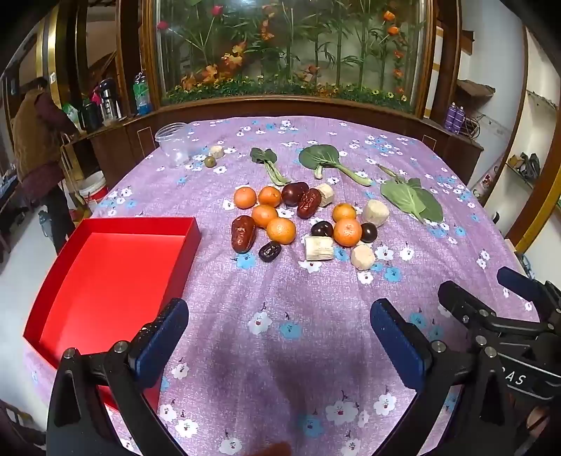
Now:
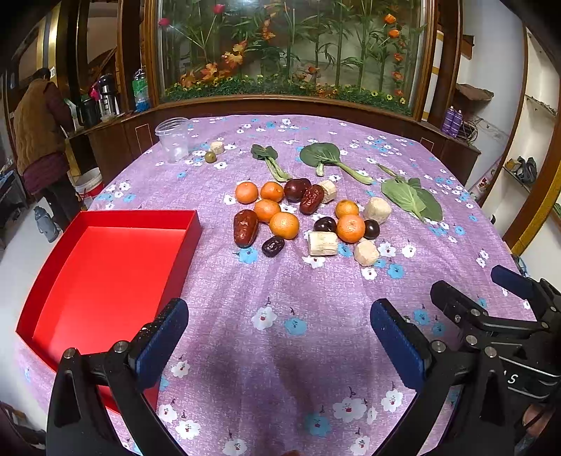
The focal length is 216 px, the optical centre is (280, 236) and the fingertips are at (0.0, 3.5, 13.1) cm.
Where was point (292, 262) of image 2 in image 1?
[288, 268]
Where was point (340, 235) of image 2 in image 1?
[336, 239]
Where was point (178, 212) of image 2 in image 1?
[178, 218]
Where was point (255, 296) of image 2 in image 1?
[252, 301]
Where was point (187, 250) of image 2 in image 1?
[186, 256]
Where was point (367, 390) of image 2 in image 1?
[359, 394]
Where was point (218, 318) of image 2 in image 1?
[216, 322]
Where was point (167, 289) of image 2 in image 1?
[167, 295]
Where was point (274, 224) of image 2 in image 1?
[270, 230]
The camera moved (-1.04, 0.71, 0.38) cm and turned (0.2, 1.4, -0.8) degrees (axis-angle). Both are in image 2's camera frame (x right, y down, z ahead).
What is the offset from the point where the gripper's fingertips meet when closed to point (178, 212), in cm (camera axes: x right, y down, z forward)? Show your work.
In image 1: (178, 218)
Lens distortion: small
Without the rotation = (178, 218) rotated by (-0.2, -1.4, 0.8) degrees = (172, 217)
Disparity in x = 172 − 178 = -6 px, too small to triangulate
Depth ≈ 24.8 cm
Right of the camera ≈ -12.6 cm
Down from the camera ≈ -3.0 cm
From the fingertips = (right, down, depth) − fingertips = (-12.6, -3.0, 24.8) − (0.0, 3.5, 13.1) = (-12.6, -6.5, 11.7) cm
Would closing now pinch that exact spot? no
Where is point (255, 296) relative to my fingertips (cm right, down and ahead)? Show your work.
In image 1: (252, 301)
Lens distortion: small
Without the rotation = (252, 301) rotated by (-0.2, -1.4, 0.8) degrees = (246, 302)
Disparity in x = 246 − 255 = -9 px, too small to triangulate
Depth ≈ 20.7 cm
Right of the camera ≈ -2.4 cm
Down from the camera ≈ 5.9 cm
From the fingertips = (right, down, depth) − fingertips = (-2.4, 5.9, 20.7) − (0.0, 3.5, 13.1) = (-2.4, 2.4, 7.6) cm
Would closing now pinch that exact spot? no
